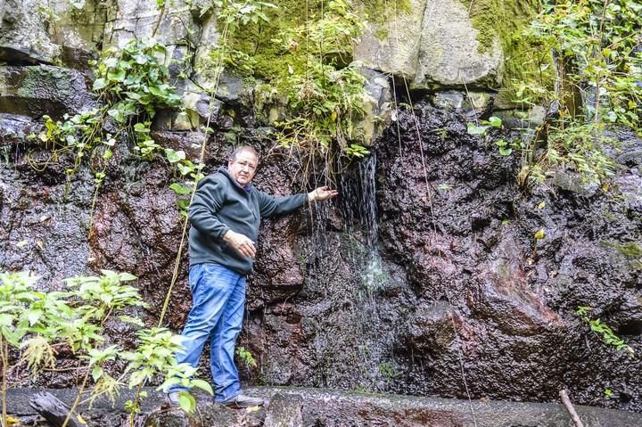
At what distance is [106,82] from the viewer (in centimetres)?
537

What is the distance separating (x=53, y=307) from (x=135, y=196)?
2.75 meters

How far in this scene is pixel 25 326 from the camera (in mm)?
2680

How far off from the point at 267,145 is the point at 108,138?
60.3 inches

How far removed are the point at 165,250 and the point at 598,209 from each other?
435 cm

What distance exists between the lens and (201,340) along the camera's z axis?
159 inches

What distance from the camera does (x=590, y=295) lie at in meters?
5.07

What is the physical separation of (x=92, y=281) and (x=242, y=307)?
1422 mm

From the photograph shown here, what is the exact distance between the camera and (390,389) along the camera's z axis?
503cm

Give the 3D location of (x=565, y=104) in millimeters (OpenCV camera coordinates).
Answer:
(2791, -1240, 6223)

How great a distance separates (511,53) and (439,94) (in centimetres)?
115

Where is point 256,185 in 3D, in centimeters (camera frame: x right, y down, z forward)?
(-64, -27, 538)

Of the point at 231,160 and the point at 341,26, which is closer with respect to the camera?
the point at 231,160

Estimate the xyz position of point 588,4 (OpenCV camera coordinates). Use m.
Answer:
(2.88, -2.26, 5.88)

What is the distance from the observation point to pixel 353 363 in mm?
5191

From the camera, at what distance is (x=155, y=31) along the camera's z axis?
5656 millimetres

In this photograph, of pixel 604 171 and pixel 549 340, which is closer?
pixel 549 340

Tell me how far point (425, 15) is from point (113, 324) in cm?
469

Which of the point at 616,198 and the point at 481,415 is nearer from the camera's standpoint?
the point at 481,415

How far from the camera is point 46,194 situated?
5.32m

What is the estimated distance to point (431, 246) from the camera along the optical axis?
5469mm
